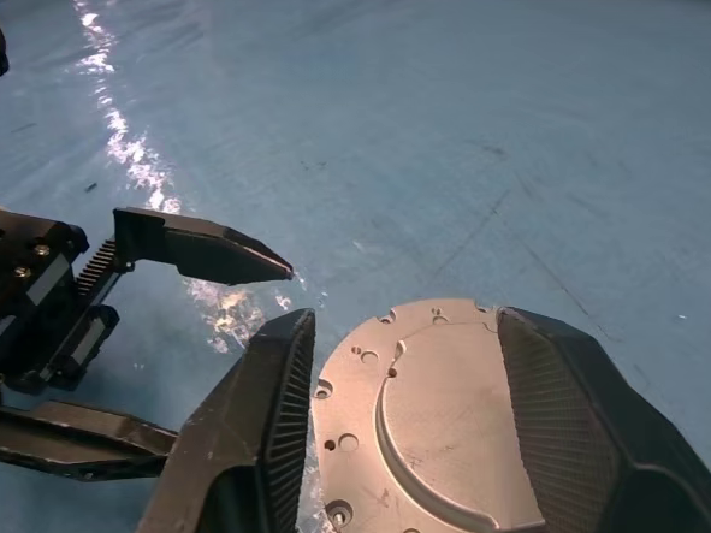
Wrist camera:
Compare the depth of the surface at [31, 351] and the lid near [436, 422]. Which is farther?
the surface at [31, 351]
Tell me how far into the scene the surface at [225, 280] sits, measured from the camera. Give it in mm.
194mm
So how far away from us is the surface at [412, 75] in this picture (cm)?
39cm
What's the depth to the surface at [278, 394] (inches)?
3in
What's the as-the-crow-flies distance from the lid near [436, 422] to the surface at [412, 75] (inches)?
13in
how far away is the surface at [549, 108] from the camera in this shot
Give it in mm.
337mm
